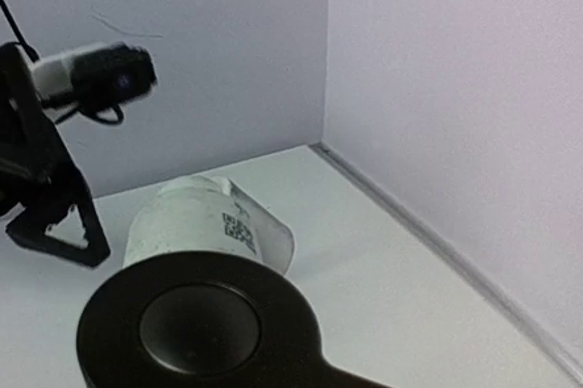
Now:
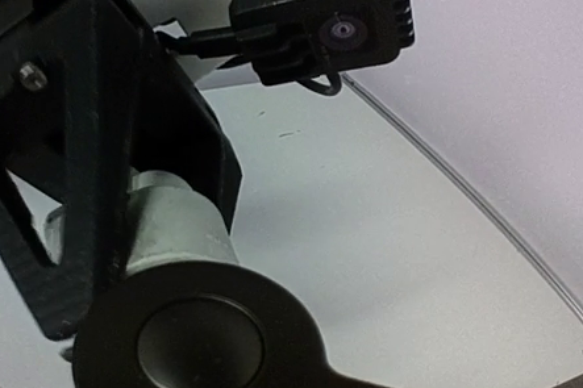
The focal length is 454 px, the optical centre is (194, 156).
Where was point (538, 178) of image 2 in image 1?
[498, 222]
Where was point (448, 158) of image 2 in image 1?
[416, 212]
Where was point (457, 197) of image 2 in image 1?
[421, 251]
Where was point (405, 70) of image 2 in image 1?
[369, 132]
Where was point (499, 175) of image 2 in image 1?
[463, 223]
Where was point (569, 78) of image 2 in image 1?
[513, 121]
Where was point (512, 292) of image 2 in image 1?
[474, 339]
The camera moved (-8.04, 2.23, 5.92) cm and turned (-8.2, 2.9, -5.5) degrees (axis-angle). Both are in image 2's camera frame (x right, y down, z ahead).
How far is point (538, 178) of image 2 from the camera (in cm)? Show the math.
Same point in image 1: (498, 222)
Lens distortion: too large to triangulate
Depth by eye ≈ 48.0 cm
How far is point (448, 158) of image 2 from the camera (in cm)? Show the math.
Same point in image 1: (416, 212)
Lens distortion: too large to triangulate
Depth by eye ≈ 64.1 cm
